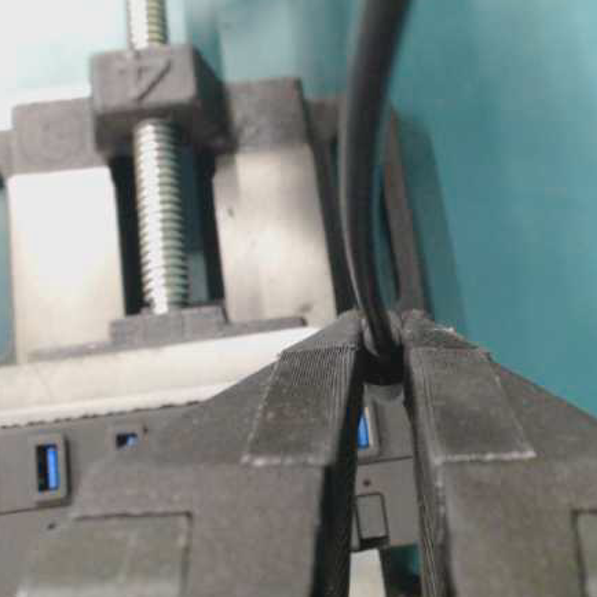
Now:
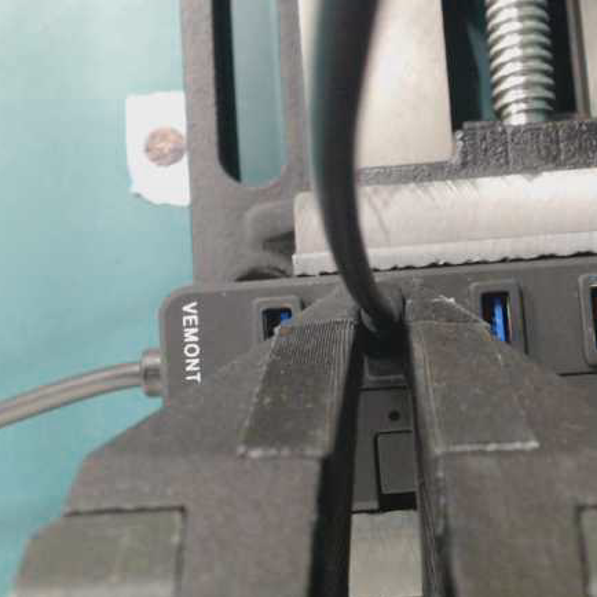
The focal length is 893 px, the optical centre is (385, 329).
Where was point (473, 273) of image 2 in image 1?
[113, 420]
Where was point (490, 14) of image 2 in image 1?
[141, 235]
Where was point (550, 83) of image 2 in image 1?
[186, 283]
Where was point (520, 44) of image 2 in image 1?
[163, 257]
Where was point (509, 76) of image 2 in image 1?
[154, 278]
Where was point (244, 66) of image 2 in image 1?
out of view
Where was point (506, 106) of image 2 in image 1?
[152, 300]
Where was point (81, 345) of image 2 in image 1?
out of view
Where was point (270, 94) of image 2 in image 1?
[5, 292]
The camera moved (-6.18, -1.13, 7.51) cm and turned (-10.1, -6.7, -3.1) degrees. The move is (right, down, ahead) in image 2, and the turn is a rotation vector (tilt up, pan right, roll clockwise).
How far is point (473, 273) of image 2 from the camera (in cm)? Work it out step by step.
Match in image 1: (113, 420)
Lens distortion: small
Without the rotation = (113, 420) rotated by (10.1, 6.7, 3.1) degrees = (224, 250)
Disparity in x = 224 - 473 = -249 px
Pixels from centre = 224 - 385 = -161 px
Depth = (focal length · move right - pixels from centre · move ahead) / disparity = (893 · (-6.18) - (-161) · 7.51) / (-249) = (-5518.74 - (-1209.11)) / (-249) = -4309.63 / (-249) = 17.3 cm
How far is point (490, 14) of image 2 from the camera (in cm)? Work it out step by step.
Match in image 1: (141, 235)
Lens distortion: small
Without the rotation = (141, 235) rotated by (10.1, 6.7, 3.1) degrees = (254, 65)
Disparity in x = 254 - 490 = -236 px
Pixels from centre = 254 - 385 = -131 px
Depth = (focal length · move right - pixels from centre · move ahead) / disparity = (893 · (-6.18) - (-131) · 7.51) / (-236) = (-5518.74 - (-983.81)) / (-236) = -4534.93 / (-236) = 19.2 cm
